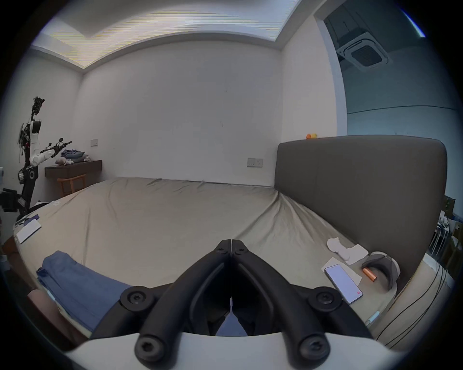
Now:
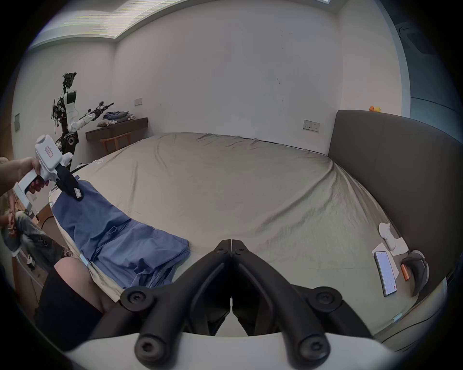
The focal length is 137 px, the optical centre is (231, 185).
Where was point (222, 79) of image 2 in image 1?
[171, 125]
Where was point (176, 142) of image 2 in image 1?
[127, 188]
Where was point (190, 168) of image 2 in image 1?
[138, 216]
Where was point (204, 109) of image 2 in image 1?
[154, 154]
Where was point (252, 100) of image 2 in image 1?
[198, 144]
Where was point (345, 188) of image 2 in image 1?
[288, 215]
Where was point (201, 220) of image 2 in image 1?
[145, 265]
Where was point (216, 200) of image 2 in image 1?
[159, 246]
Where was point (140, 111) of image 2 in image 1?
[96, 153]
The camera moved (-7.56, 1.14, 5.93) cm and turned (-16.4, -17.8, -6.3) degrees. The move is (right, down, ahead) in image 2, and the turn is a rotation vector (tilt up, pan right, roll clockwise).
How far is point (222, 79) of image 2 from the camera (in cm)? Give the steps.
In image 1: (171, 125)
Lens distortion: too large to triangulate
Depth by eye: about 112.6 cm
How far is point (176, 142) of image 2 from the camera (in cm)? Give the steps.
In image 1: (127, 188)
Lens distortion: too large to triangulate
Depth by eye: about 110.5 cm
